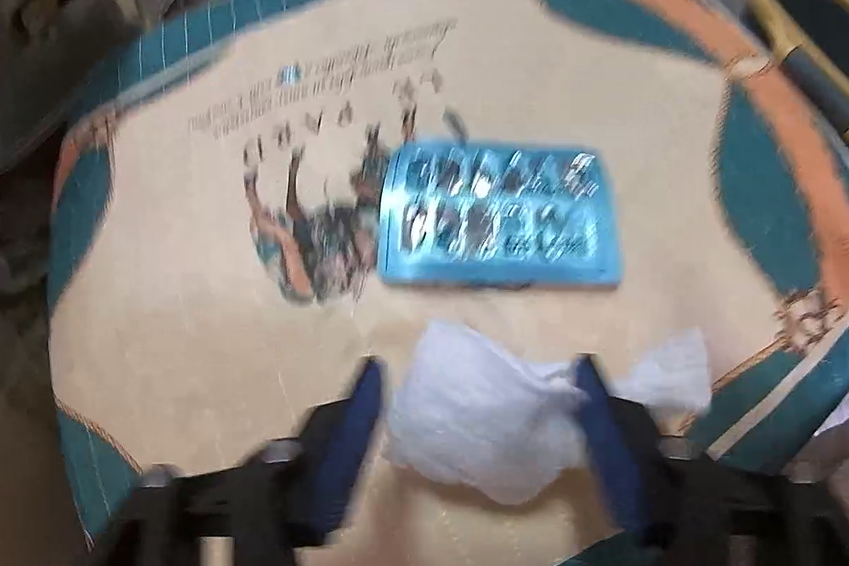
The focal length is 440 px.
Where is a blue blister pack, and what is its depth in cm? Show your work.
Pixel: (499, 215)
Opposite edges: (378, 211), (615, 217)
Size in pixels = √((615 - 378)² + (217 - 211)²) = 237 px
True size ≈ 9.9 cm
Distance from the camera = focal length × true size / size in pixels = 440 × 9.9 / 237 = 18.4 cm
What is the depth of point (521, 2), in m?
0.244
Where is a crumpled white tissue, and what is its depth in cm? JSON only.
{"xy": [481, 427], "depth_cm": 11.0}
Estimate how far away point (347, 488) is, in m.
0.081
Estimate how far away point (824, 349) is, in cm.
15.9
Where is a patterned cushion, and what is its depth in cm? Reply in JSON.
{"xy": [184, 307], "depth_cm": 16.2}
